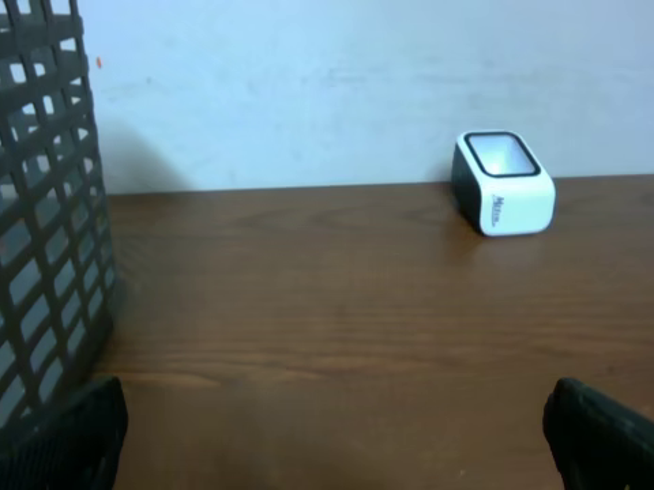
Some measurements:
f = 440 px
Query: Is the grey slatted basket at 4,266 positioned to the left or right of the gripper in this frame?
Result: To reach the grey slatted basket at 4,266, the hand has to go left.
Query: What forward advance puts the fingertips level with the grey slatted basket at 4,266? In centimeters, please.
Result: The grey slatted basket at 4,266 lies ahead of the gripper tips, along the gripper axis, by 10.8cm.
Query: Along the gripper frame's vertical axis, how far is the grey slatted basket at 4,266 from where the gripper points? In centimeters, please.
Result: The up/down offset of the grey slatted basket at 4,266 from the tool axis, in the gripper's frame, is 2.6cm down.
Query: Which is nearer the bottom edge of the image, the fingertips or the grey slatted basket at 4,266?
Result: The fingertips are closer to the bottom edge than the grey slatted basket at 4,266.
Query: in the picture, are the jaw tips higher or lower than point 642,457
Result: In the picture, the jaw tips appear higher than point 642,457.
